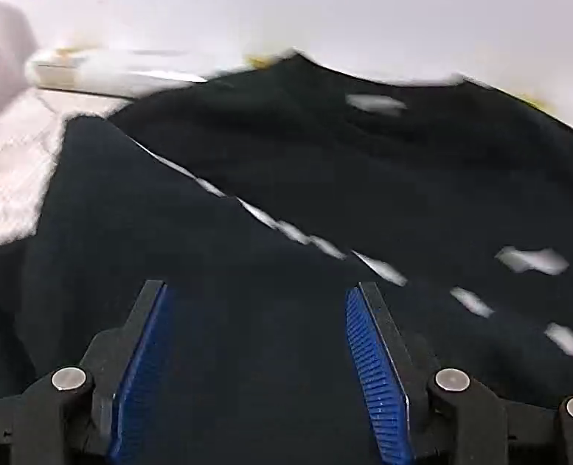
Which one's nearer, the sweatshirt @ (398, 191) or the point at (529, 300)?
The point at (529, 300) is closer.

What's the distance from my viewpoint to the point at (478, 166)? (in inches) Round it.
About 14 in from the camera.

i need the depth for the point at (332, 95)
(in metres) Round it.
It's about 0.38 m away.

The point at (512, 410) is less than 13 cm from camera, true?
yes

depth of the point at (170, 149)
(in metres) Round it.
That's 0.36 m.

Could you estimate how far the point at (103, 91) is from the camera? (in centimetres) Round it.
48 cm from the camera.

